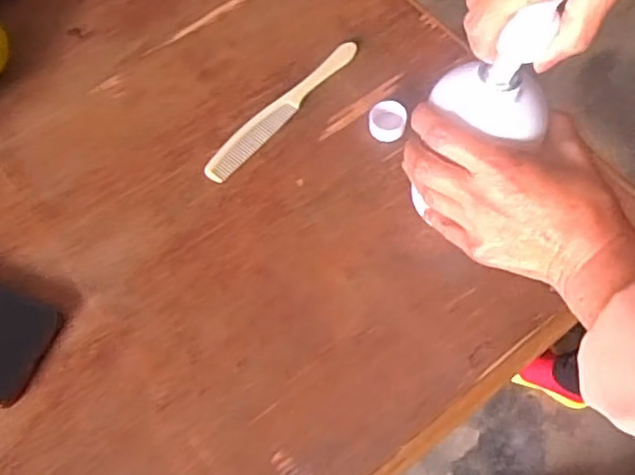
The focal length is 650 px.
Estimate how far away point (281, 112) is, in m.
0.553
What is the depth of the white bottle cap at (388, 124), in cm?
54.0
